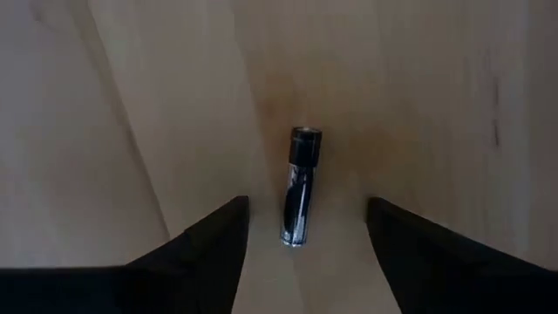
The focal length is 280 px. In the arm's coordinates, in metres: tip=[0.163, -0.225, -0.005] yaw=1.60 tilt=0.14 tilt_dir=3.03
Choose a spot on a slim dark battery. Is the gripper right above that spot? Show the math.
Slim dark battery: at (300, 185)
Going straight down, the gripper lands at: (307, 209)
Offset right in the image ≈ -0.004 m
Offset up in the image ≈ 0.011 m
Image right, in the arm's axes = (cos(yaw), sin(yaw)) = (cos(1.60), sin(1.60)) = (-0.029, 1.000)
Image up, in the arm's axes = (-sin(yaw), cos(yaw)) = (-1.000, -0.029)
Move = offset right * image right + offset up * image up = -0.004 * (-0.029, 1.000) + 0.011 * (-1.000, -0.029) = (-0.011, -0.004) m
New position = tip + move = (0.163, -0.225) + (-0.011, -0.004) = (0.152, -0.229) m
Length of the move = sqrt((-0.011)^2 + (-0.004)^2) = 0.012 m
Lined up (within 0.02 m)? 0.012 < 0.02, so yes
